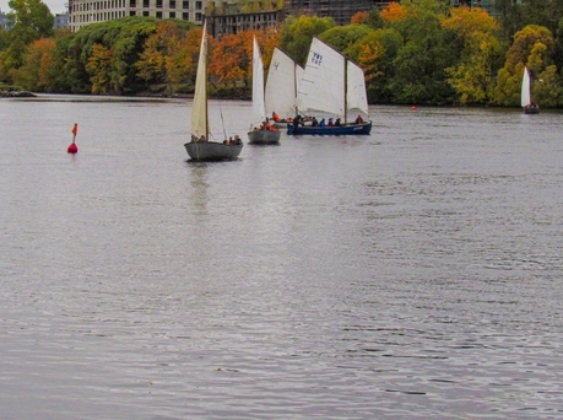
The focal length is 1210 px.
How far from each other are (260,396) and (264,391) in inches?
11.3

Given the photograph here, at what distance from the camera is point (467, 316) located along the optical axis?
2452cm

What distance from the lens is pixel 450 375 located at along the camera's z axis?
64.5 ft

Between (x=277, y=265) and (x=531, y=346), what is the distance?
10.5 metres

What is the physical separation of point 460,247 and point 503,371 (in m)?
15.1

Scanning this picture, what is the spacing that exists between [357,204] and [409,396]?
2904cm

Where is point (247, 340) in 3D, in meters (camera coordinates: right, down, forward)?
(-0.62, 2.36, 22.01)

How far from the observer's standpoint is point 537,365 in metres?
20.5

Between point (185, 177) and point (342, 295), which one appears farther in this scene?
point (185, 177)

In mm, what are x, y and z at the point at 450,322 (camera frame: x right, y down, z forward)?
(3301, 2188, 23821)

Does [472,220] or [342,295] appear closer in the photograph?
[342,295]

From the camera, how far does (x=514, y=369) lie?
794 inches

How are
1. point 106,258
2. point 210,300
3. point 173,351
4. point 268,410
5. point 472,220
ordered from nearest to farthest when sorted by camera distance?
point 268,410, point 173,351, point 210,300, point 106,258, point 472,220

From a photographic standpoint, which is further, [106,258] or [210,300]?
[106,258]

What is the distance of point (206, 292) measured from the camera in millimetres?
27026

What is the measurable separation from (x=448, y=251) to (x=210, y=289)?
29.8 ft

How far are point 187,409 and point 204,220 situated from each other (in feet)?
79.3

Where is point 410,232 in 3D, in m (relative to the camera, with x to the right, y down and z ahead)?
(4.04, 0.71, 38.21)

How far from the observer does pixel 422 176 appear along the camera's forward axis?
60757 millimetres

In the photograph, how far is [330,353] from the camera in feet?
69.3

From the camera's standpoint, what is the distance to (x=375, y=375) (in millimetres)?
19653

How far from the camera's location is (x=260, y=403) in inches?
702

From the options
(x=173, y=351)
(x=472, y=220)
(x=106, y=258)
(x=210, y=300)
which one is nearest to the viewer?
(x=173, y=351)
